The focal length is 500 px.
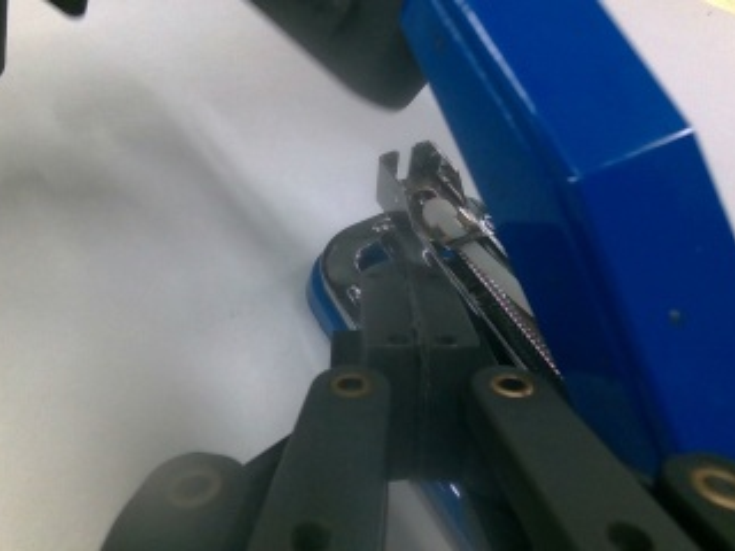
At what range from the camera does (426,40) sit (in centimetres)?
8.2

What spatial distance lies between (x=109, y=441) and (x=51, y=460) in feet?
0.041

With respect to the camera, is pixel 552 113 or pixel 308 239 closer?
pixel 552 113

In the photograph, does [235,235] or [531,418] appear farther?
[235,235]

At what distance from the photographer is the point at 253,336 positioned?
0.131m

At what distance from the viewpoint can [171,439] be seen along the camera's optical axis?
0.372 ft

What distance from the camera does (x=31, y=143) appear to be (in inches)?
6.97

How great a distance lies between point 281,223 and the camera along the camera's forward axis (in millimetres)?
156

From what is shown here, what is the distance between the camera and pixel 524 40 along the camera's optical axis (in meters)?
0.073

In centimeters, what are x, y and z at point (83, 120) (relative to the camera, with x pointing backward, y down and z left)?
(-18.6, -5.9, 10.8)

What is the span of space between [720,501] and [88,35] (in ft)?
0.898

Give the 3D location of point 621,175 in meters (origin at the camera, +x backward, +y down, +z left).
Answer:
(-0.067, -0.013, -0.034)

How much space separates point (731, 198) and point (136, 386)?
19.1 cm

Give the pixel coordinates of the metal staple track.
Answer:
(481, 281)

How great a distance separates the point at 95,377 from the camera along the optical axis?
122 millimetres

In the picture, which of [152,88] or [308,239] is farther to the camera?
[152,88]

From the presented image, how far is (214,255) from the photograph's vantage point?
0.482ft
